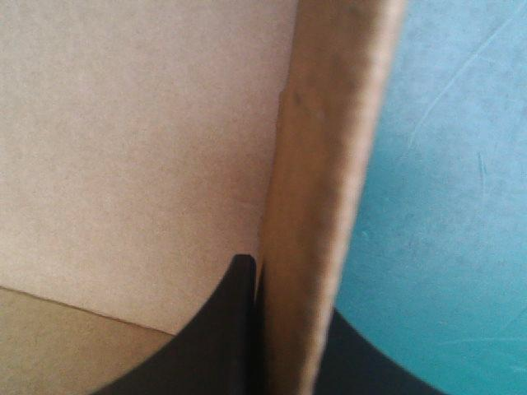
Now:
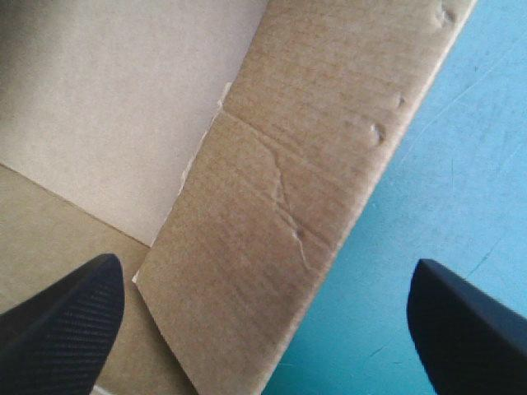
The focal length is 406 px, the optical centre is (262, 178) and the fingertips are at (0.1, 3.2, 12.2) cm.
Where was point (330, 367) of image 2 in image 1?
out of view
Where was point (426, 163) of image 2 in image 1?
[438, 162]
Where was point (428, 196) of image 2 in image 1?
[446, 211]
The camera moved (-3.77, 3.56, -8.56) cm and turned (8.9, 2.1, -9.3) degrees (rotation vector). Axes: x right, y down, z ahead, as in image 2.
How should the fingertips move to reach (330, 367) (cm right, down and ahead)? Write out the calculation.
In image 1: out of view, so can't triangulate
Depth ≈ 25.1 cm
Right of the camera = (x − centre x) × depth / focal length = (330 − 262) × 25.1 / 406 = 4.2 cm
Down from the camera = (y − centre y) × depth / focal length = (367 − 178) × 25.1 / 406 = 11.7 cm
Offset = (right, down, depth) − fingertips = (4.2, 11.7, 25.1) − (0.1, 3.2, 12.2) = (4.1, 8.5, 12.9) cm
Between the fingers? no
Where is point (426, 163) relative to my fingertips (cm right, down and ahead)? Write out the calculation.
In image 1: (438, 162)
Lens distortion: small
Without the rotation = (438, 162) rotated by (-8.9, -2.1, 9.3) degrees = (418, 252)
Shift in y = 252 − 163 = 89 px
Pixels from centre = 252 − 178 = 74 px
Depth = (focal length × move down − pixels from centre × move ahead) / shift = (406 × 3.56 − 74 × (-8.56)) / 89 = (1445.36 − (-633.44)) / 89 = 2078.8 / 89 = 23.4 cm
Right of the camera = (x − centre x) × depth / focal length = (426 − 262) × 23.4 / 406 = 9.5 cm
Down from the camera = (y − centre y) × depth / focal length = (163 − 178) × 23.4 / 406 = -0.9 cm
Offset = (right, down, depth) − fingertips = (9.5, -0.9, 23.4) − (0.1, 3.2, 12.2) = (9.4, -4.1, 11.2) cm
Between the fingers? no
